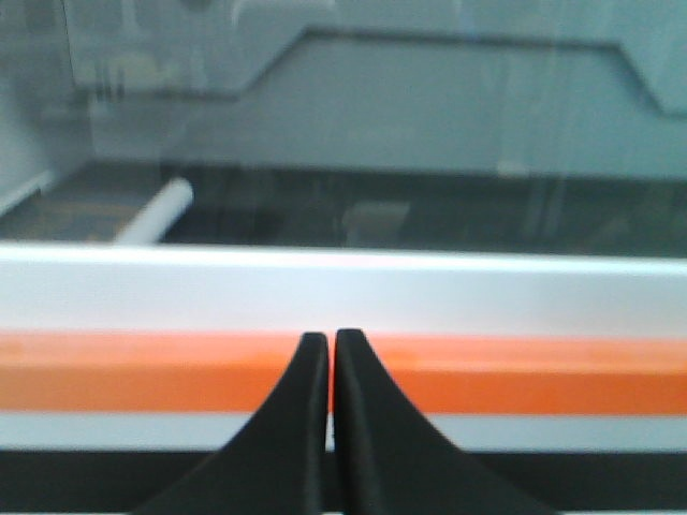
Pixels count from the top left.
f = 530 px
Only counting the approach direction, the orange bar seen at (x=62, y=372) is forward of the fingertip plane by 73 mm.
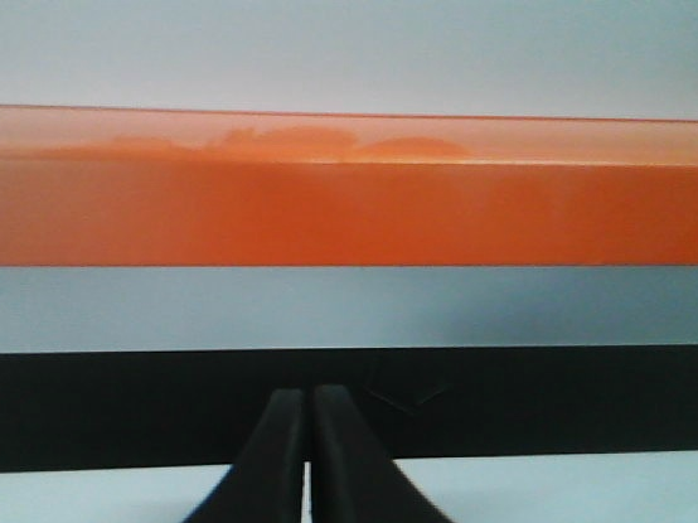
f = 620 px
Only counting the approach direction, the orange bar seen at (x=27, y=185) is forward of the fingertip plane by 11 mm.
